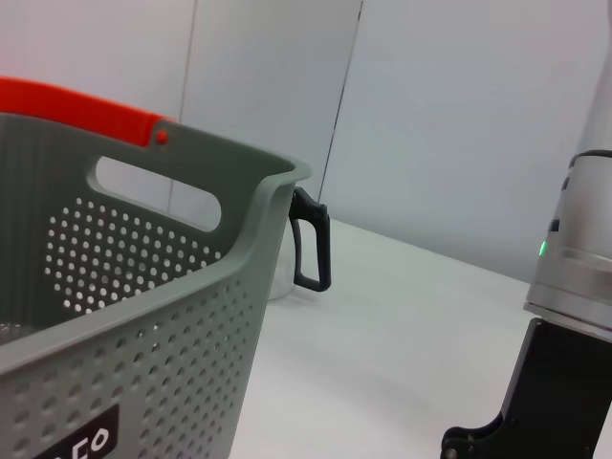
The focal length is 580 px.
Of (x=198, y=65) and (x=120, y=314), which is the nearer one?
(x=120, y=314)

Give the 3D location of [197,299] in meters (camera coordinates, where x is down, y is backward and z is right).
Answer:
(0.028, -0.250, -0.044)

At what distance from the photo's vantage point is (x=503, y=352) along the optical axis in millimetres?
600

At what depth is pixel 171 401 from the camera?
0.259m

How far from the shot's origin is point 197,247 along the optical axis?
15.06 inches

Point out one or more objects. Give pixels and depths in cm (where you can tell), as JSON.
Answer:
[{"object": "grey-green perforated storage bin", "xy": [142, 315], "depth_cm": 20.5}, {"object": "black handle", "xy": [314, 252]}]

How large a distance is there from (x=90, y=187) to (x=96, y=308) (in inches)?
3.48

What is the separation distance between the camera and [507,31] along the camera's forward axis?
2.672 ft

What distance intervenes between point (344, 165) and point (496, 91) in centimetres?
25.1

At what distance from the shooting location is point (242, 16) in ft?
2.105

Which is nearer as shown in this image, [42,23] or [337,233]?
[42,23]

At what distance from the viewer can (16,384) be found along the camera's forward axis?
173mm

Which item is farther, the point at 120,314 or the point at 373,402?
the point at 373,402

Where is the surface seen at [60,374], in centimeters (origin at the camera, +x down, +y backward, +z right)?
(4.5, -18.8, -7.7)

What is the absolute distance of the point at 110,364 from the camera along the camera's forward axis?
21.0cm

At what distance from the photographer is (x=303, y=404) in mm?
439

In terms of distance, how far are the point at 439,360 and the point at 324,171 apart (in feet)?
1.536

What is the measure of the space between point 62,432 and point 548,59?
2.622 ft
